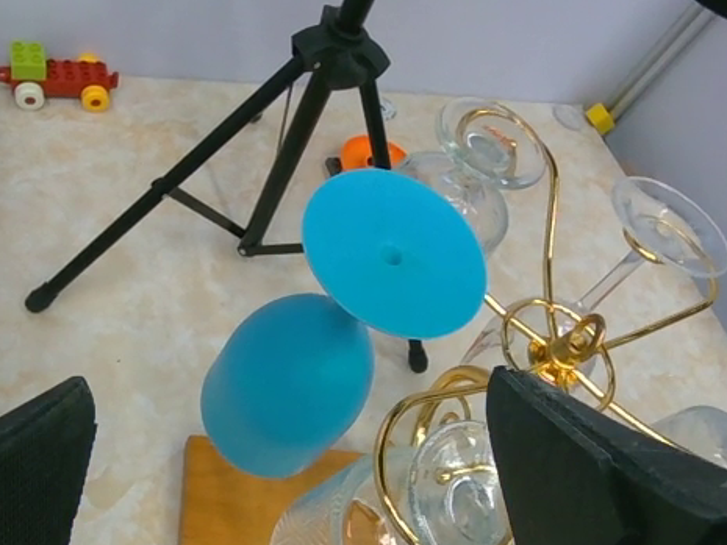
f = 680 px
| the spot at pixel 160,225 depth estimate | 25.4 inches |
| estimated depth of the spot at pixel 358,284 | 9.6 inches |
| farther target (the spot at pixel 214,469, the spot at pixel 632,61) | the spot at pixel 632,61 |
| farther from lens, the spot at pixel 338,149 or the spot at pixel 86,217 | the spot at pixel 338,149 |
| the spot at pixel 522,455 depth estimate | 5.1 inches |
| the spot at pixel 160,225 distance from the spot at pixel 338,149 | 10.0 inches |
